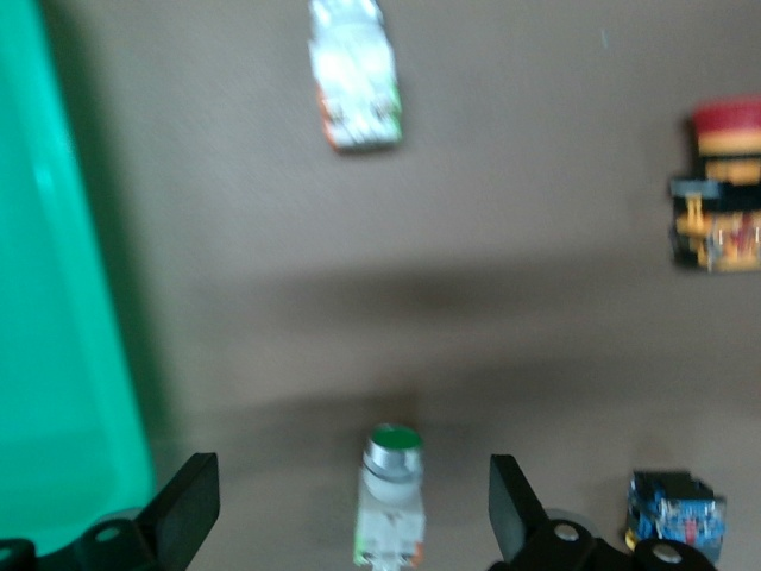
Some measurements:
Tell me the along-axis distance from the gripper's tips to the orange-and-black button at (x=719, y=189). Roughly is fine.
Counting only the direction the gripper points, the orange-and-black button at (x=719, y=189) is ahead of the jaw tips by 5 cm.
Hey, is the green tray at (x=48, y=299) within 40 cm of your fingertips right now?
yes
do i go right to grab the orange-and-black button at (x=719, y=189)?
yes
Please tell me how far I should go up or down in the gripper's own frame to center on the orange-and-black button at (x=719, y=189). Roughly is fine.
In the gripper's frame, the orange-and-black button at (x=719, y=189)'s up/down displacement from the approach line is 10 cm up.
State the up/down offset of the white green-tipped button at (x=390, y=495) from the gripper's pointing line in the gripper's own frame. Roughly is fine.
In the eye-in-hand camera, the up/down gap between the gripper's aim and the white green-tipped button at (x=390, y=495) is 4 cm down.
What's the distance from my viewpoint to the white green-tipped button at (x=390, y=495)? Roughly is fine.
The depth of the white green-tipped button at (x=390, y=495) is 22 cm.
